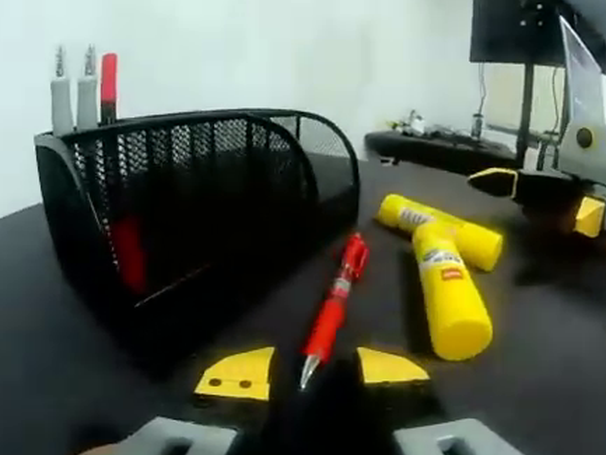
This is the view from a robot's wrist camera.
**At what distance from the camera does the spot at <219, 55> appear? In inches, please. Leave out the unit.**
20.2

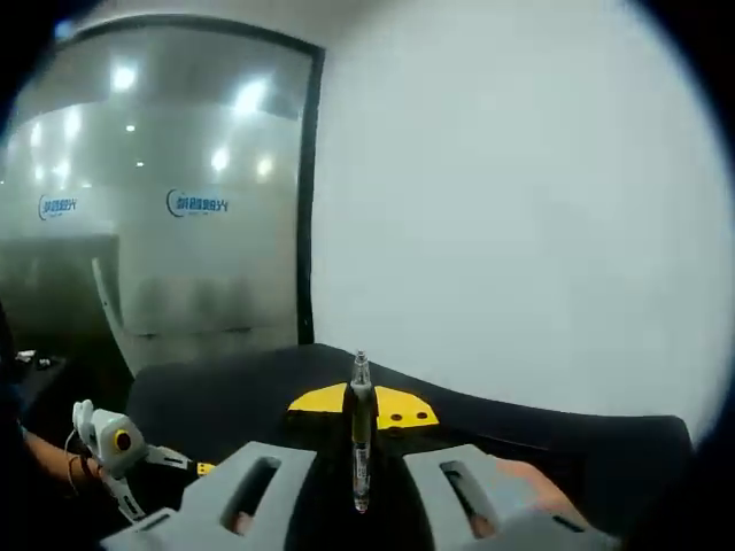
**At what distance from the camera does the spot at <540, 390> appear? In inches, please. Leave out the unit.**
13.8

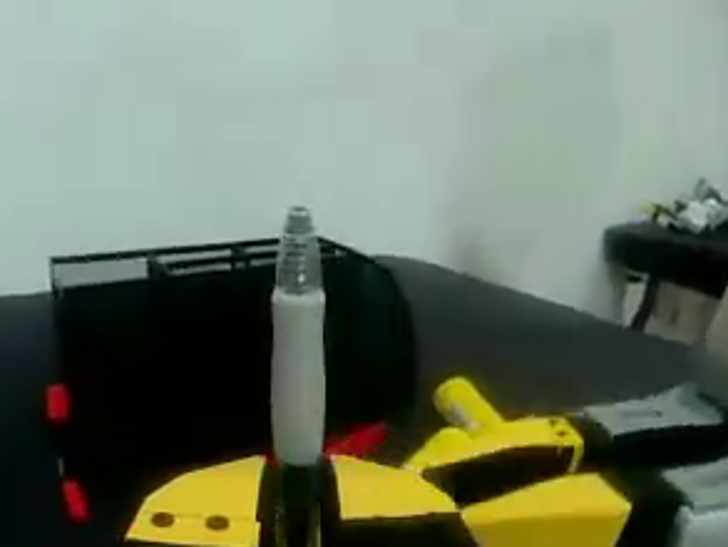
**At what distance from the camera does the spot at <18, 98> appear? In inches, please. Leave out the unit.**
18.7

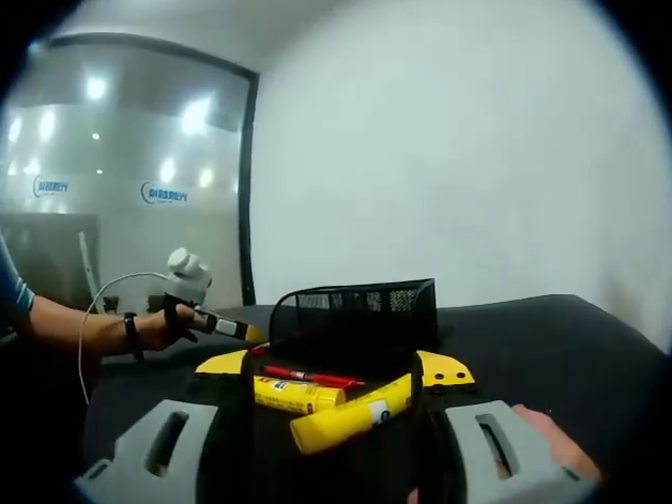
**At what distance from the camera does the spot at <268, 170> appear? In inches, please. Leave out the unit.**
39.8

